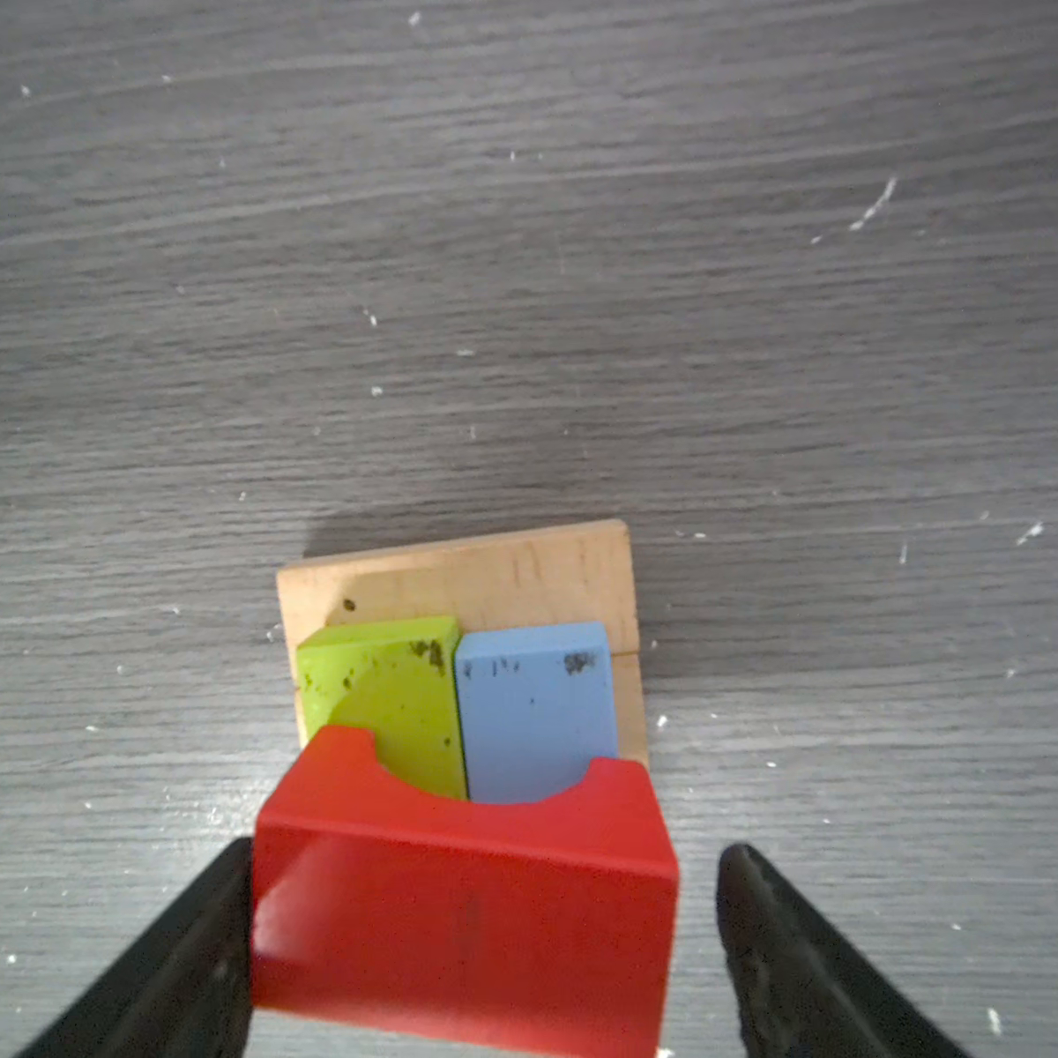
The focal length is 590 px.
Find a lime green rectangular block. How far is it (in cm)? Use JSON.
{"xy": [389, 697], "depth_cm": 11.1}
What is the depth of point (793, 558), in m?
0.13
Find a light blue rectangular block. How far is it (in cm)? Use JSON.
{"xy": [533, 705], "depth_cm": 10.9}
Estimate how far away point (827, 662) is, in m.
0.13
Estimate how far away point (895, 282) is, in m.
0.12
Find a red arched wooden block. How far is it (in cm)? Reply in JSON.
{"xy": [461, 906], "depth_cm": 8.0}
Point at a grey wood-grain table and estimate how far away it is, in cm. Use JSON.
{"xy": [510, 275], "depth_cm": 12.7}
